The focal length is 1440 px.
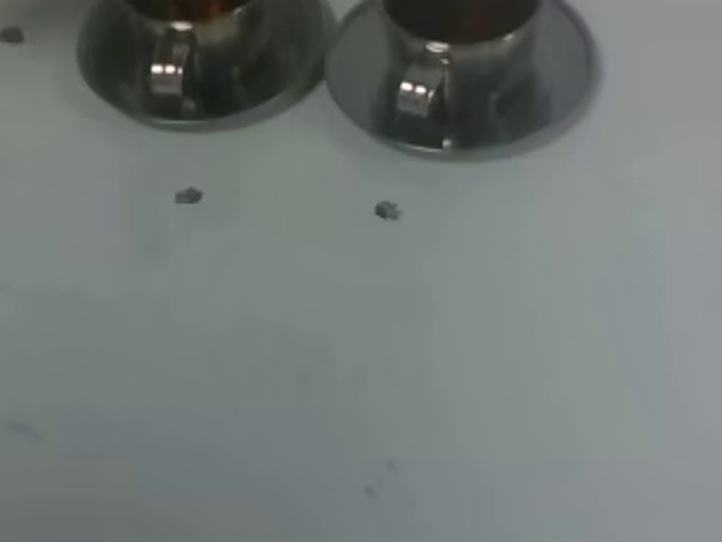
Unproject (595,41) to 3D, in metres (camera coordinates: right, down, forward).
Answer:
(0.084, -0.083, 0.537)

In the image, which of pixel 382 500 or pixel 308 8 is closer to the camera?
pixel 382 500

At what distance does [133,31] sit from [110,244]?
8.4 centimetres

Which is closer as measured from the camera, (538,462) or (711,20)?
(538,462)

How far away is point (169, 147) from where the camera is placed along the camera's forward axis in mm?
510

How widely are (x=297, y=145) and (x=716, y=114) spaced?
0.470 feet

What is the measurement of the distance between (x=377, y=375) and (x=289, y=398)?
28 mm

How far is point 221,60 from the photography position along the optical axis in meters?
0.509

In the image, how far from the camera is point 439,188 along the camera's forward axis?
1.618ft

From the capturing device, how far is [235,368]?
1.464ft

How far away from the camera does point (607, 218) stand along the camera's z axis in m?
0.482

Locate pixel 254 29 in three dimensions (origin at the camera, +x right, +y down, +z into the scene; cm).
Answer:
(-3.8, -8.6, 51.3)

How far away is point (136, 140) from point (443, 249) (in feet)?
0.397

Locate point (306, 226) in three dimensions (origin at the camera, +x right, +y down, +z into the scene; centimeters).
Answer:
(-1.8, -1.5, 48.4)

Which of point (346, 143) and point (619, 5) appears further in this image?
point (619, 5)

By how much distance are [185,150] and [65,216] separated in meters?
0.050

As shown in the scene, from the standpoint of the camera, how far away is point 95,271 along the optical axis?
474 mm

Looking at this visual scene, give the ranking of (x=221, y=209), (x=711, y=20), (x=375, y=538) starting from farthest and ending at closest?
(x=711, y=20)
(x=221, y=209)
(x=375, y=538)

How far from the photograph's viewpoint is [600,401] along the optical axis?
435 mm

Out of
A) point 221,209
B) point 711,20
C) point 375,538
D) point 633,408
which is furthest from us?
point 711,20

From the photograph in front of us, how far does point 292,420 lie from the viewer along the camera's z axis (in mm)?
433

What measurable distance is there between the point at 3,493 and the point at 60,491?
1.7cm

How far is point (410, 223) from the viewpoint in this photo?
1.585 ft
